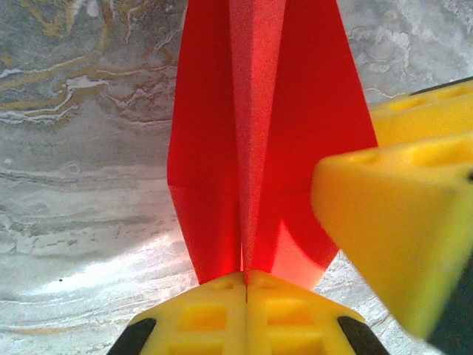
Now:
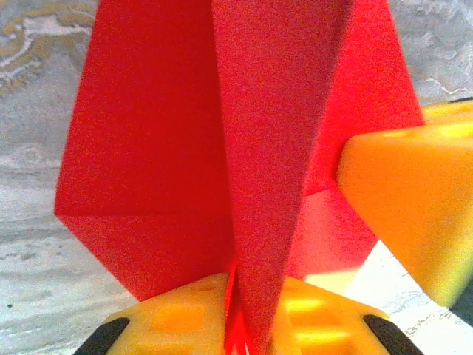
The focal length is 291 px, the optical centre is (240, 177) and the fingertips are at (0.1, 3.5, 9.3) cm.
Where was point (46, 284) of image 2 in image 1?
[86, 263]
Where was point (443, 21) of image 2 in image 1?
[373, 44]
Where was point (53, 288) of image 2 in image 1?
[91, 267]
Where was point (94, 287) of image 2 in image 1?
[119, 266]
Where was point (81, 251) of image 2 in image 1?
[109, 237]
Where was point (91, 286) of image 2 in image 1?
[117, 265]
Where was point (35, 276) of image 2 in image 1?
[77, 257]
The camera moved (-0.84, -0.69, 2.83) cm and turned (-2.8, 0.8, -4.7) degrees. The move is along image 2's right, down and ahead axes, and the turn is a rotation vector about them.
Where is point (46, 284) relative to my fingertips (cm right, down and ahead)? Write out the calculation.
Match in image 1: (86, 263)
Lens distortion: small
Corrected for the turn = (86, 263) rotated by (2.8, -0.8, 4.7) degrees = (77, 235)
Disparity in y = 235 - 284 = -49 px
Pixels from centre = 235 - 177 = 58 px
Depth = (focal length · move down - pixels from centre · move ahead) / disparity = (291 · (-0.69) - 58 · 2.83) / (-49) = (-200.79 - 164.14) / (-49) = -364.93 / (-49) = 7.4 cm
Right of the camera = (x - centre x) · depth / focal length = (46 - 240) · 7.4 / 291 = -4.9 cm
Down from the camera = (y - centre y) · depth / focal length = (284 - 177) · 7.4 / 291 = 2.7 cm
From the fingertips = (right, down, depth) - fingertips = (-4.9, 2.7, 7.4) - (0.1, 3.5, 9.3) = (-5.0, -0.8, -1.9) cm
Would the fingertips close on that exact spot? no
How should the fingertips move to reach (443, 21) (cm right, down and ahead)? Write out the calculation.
Match in image 1: (373, 44)
Lens distortion: small
Corrected for the turn = (373, 44) rotated by (2.8, -0.8, 4.7) degrees = (382, 39)
Disparity in x = 382 - 443 = -61 px
Pixels from centre = 382 - 240 = 142 px
Depth = (focal length · move right - pixels from centre · move ahead) / disparity = (291 · (-0.84) - 142 · 2.83) / (-61) = (-244.44 - 401.86) / (-61) = -646.3 / (-61) = 10.6 cm
Right of the camera ≈ 7.5 cm
Down from the camera ≈ -5.8 cm
From the fingertips = (right, down, depth) - fingertips = (7.5, -5.8, 10.6) - (0.1, 3.5, 9.3) = (7.4, -9.3, 1.3) cm
Would the fingertips close on that exact spot? no
